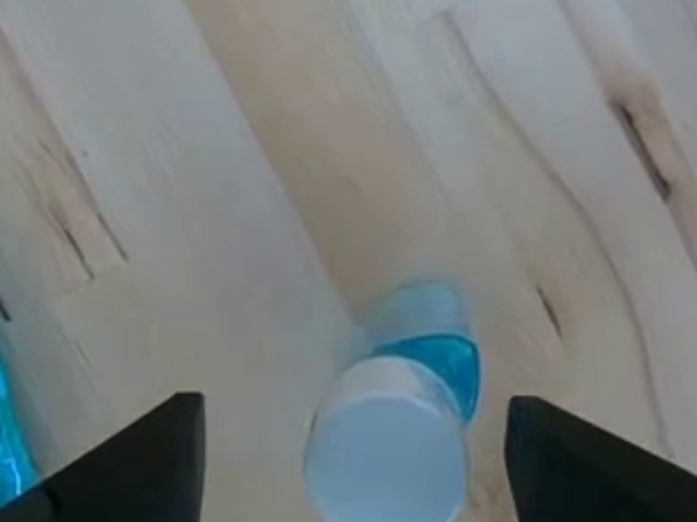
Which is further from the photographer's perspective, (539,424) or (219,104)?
(219,104)

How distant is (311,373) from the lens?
0.19 metres

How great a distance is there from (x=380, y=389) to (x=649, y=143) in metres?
0.11

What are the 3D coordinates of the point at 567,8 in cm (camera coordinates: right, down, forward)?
(5.0, -5.8, 17.9)

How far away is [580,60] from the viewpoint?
18.1 cm

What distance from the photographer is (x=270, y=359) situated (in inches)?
7.56

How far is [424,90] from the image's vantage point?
0.598 ft

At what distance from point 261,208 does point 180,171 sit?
22mm

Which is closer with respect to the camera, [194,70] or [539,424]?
[539,424]

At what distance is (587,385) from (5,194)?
0.16 m

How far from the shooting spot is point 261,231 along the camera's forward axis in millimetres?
188

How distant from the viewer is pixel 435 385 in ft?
0.36

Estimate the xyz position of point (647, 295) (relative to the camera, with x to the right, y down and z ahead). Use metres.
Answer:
(0.072, 0.009, 0.188)

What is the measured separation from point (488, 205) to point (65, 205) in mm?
106

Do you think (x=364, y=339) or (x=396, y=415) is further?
(x=364, y=339)

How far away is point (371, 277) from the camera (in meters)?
0.19

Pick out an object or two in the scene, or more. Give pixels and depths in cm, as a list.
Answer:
- upright blue bottle (389, 444): 10.0 cm

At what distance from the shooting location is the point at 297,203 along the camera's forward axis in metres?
0.19
